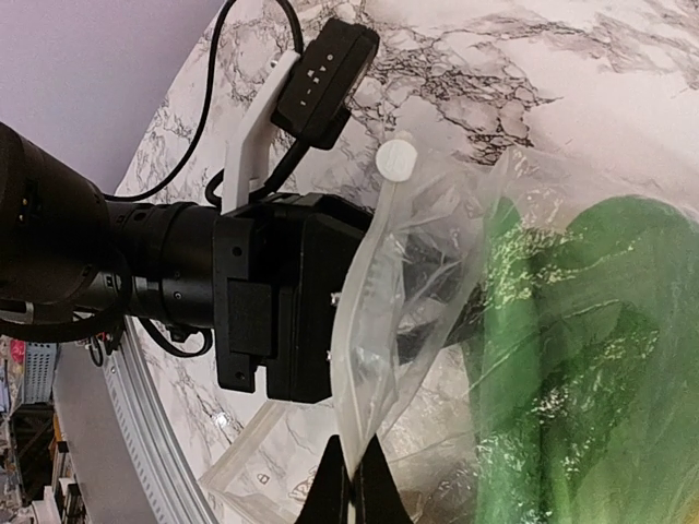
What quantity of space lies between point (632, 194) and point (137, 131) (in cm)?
69.4

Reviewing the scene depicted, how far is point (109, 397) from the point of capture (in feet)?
1.507

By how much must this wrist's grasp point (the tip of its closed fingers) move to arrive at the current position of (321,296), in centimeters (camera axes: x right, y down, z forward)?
(-0.7, -3.9, 3.2)

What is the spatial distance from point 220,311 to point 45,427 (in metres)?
3.654

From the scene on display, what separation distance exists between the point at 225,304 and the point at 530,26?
0.776 feet

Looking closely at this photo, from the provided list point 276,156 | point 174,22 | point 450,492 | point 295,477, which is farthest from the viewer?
point 174,22

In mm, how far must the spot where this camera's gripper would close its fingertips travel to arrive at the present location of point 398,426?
115

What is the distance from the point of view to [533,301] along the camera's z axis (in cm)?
14.4

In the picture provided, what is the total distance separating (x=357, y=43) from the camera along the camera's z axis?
0.402ft

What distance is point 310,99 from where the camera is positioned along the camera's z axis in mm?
129

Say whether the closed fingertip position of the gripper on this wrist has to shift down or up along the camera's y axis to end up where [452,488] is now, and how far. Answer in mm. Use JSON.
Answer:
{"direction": "down", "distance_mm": 68}

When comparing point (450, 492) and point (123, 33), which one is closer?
point (450, 492)

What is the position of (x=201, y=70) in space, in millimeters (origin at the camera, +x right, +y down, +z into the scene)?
(-188, -255, 442)

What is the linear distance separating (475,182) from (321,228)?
0.113 meters

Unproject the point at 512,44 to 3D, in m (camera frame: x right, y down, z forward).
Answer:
(0.108, -0.135, 0.193)

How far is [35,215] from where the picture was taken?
0.300ft

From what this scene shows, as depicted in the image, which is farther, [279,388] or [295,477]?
[295,477]

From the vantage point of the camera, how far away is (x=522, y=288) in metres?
0.146

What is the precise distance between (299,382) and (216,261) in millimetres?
51

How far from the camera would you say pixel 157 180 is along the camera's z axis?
0.450m

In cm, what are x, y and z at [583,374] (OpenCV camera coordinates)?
(10.2, 4.9, 13.0)

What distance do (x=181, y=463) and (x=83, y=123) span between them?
0.550 meters

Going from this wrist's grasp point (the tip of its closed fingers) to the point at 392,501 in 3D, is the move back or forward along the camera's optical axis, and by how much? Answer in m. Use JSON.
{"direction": "back", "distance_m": 0.031}

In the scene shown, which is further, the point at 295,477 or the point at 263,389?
the point at 263,389

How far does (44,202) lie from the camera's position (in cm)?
9.5

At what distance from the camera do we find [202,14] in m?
0.504

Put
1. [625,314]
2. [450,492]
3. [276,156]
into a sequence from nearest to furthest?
[625,314]
[450,492]
[276,156]
